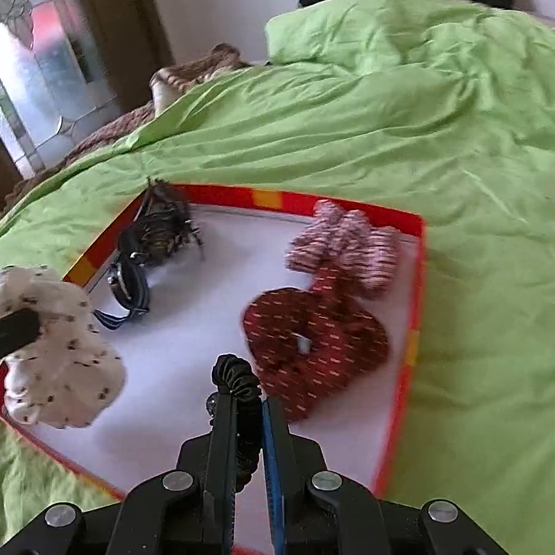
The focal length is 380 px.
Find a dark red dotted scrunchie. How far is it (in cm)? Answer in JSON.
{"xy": [347, 338], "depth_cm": 20.5}
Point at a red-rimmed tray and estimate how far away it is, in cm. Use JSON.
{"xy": [200, 298], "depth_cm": 28.1}
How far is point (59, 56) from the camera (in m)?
0.74
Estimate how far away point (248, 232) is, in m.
0.32
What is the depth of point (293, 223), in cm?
31.6
